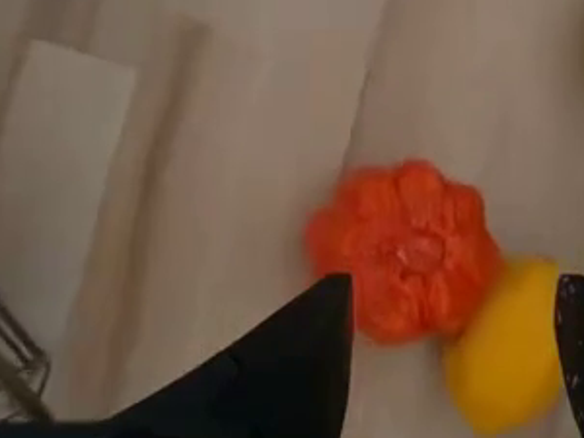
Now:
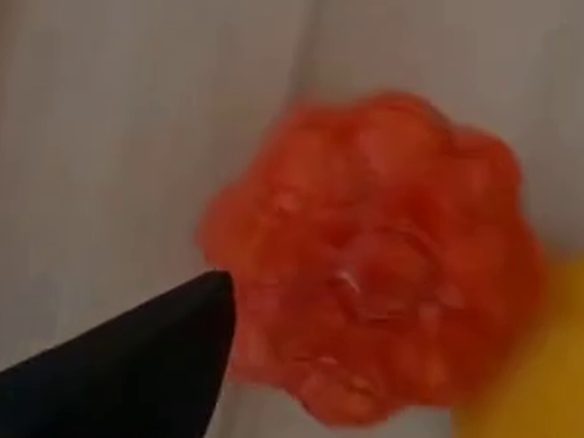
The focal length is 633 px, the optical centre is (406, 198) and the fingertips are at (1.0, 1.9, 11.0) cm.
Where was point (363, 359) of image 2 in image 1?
[407, 297]
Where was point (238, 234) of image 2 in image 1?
[339, 234]
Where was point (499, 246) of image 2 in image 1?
[474, 243]
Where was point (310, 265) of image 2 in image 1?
[377, 250]
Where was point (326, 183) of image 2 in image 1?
[385, 207]
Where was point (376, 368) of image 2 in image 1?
[414, 303]
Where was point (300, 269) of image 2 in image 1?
[372, 251]
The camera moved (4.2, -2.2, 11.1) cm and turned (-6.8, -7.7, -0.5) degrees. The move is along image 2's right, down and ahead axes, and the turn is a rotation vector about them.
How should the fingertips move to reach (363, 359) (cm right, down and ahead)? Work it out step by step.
Same point in image 1: (407, 297)
Lens distortion: small
Corrected for the turn = (407, 297) rotated by (6.8, 7.7, 0.5) degrees = (492, 222)
Shift in y = 222 - 359 = -137 px
Pixels from centre = 222 - 198 = 24 px
Depth = (focal length * move down - pixels from centre * move ahead) / shift = (633 * (-2.2) - 24 * 11.1) / (-137) = (-1392.6 - 266.4) / (-137) = -1659 / (-137) = 12.1 cm
Right of the camera = (x - centre x) * depth / focal length = (363 - 406) * 12.1 / 633 = -0.8 cm
Down from the camera = (y - centre y) * depth / focal length = (359 - 198) * 12.1 / 633 = 3.1 cm
Offset = (right, down, depth) - fingertips = (-0.8, 3.1, 12.1) - (1.0, 1.9, 11.0) = (-1.8, 1.2, 1.1) cm
Would the fingertips close on that exact spot? maybe
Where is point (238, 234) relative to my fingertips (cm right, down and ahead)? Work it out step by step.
Same point in image 1: (339, 234)
Lens distortion: small
Corrected for the turn = (339, 234) rotated by (6.8, 7.7, 0.5) degrees = (424, 158)
Shift in x = 424 - 238 = 186 px
Pixels from centre = 424 - 406 = 18 px
Depth = (focal length * move right - pixels from centre * move ahead) / shift = (633 * 4.2 - 18 * 11.1) / 186 = (2658.6 - 199.8) / 186 = 2458.8 / 186 = 13.2 cm
Right of the camera = (x - centre x) * depth / focal length = (238 - 406) * 13.2 / 633 = -3.5 cm
Down from the camera = (y - centre y) * depth / focal length = (234 - 198) * 13.2 / 633 = 0.8 cm
Offset = (right, down, depth) - fingertips = (-3.5, 0.8, 13.2) - (1.0, 1.9, 11.0) = (-4.5, -1.1, 2.2) cm
Would the fingertips close on that exact spot? no
